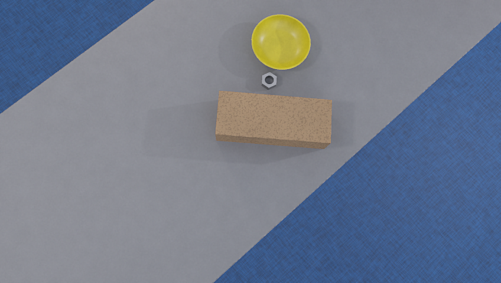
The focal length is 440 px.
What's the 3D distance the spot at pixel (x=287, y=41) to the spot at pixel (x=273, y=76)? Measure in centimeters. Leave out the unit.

9.9

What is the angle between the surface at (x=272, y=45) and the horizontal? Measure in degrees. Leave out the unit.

0

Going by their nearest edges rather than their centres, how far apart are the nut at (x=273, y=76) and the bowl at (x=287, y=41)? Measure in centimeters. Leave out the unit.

1.2

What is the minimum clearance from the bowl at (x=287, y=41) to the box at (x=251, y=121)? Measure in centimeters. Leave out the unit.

7.1

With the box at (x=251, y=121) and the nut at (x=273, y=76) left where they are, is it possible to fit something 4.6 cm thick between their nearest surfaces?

No

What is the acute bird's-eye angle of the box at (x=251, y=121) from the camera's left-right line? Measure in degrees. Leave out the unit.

4

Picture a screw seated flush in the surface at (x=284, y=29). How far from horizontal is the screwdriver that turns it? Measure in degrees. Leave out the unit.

57

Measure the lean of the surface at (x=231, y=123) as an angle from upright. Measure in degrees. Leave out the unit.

90

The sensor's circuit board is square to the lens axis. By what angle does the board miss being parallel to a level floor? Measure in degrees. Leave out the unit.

12

